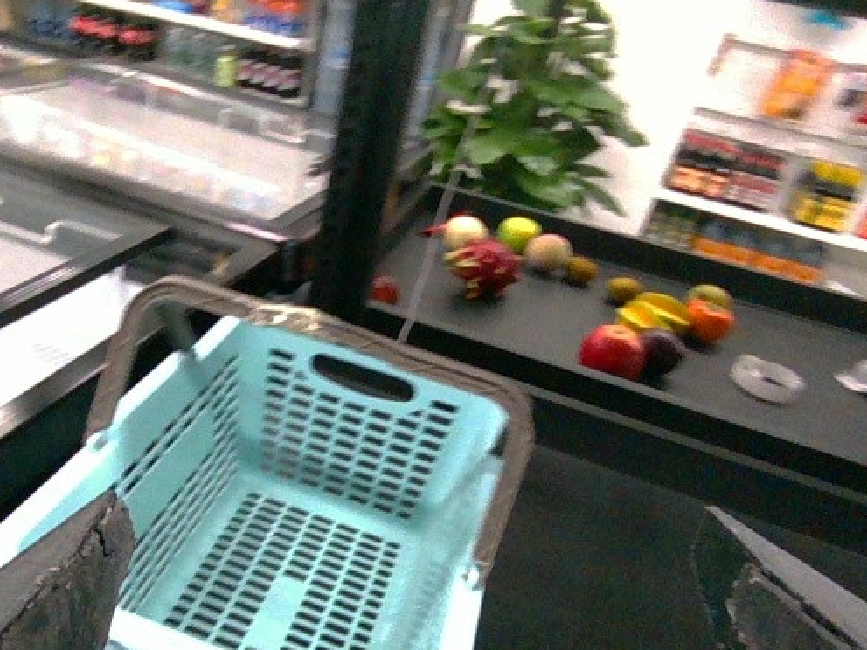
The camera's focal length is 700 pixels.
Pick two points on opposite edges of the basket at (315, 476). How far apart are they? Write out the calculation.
Actual span ≈ 28.3 cm
Opposite edges: (59, 471), (475, 620)
Span in the image = √((475 - 59)² + (620 - 471)²) = 442 px
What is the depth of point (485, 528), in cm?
43.3
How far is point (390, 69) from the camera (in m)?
0.82
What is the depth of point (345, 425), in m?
0.70
